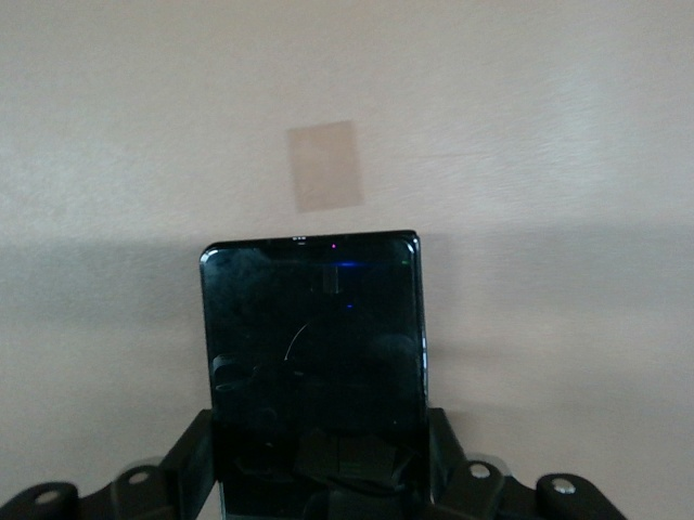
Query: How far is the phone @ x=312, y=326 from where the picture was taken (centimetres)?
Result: 13.6
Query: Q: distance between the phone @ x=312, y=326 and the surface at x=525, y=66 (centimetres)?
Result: 11.4
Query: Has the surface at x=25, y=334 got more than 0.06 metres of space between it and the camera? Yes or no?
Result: Yes.
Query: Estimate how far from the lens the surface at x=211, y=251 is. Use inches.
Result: 5.3
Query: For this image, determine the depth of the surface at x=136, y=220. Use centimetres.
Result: 14.6
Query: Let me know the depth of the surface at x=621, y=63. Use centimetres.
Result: 14.3
